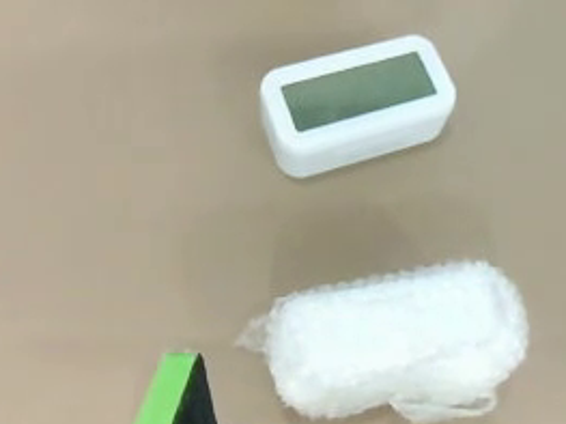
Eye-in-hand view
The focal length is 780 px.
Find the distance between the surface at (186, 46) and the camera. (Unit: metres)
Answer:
Its depth is about 0.619 metres.
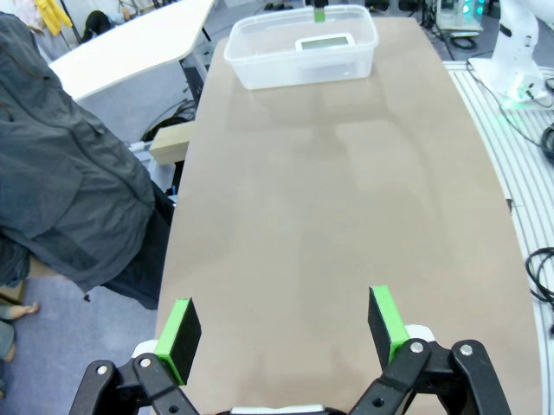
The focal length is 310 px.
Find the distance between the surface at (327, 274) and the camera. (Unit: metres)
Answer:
Its depth is about 0.455 metres.
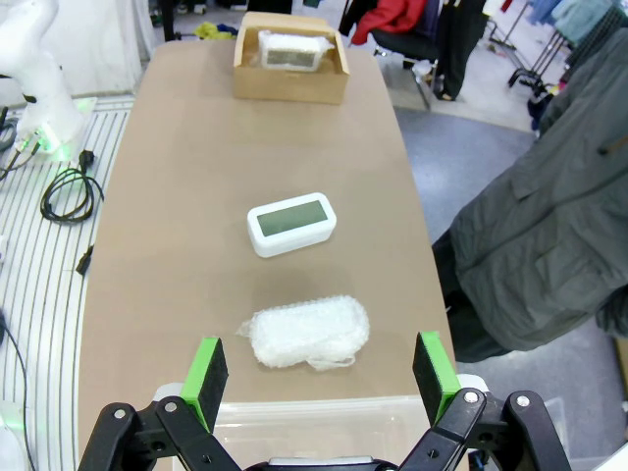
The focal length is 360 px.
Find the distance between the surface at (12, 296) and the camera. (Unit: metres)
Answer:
Its depth is about 0.566 metres.
